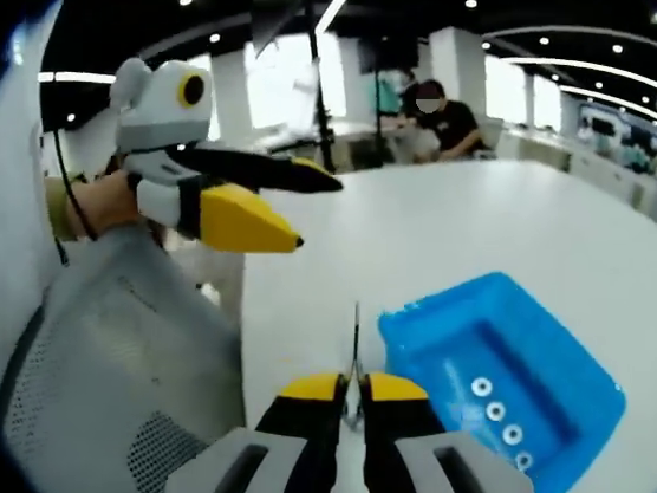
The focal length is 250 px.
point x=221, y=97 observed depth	309.2 centimeters
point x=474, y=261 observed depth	28.2 centimeters
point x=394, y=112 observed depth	160.2 centimeters
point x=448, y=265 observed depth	28.5 centimeters
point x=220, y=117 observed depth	324.5 centimeters
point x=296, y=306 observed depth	26.1 centimeters
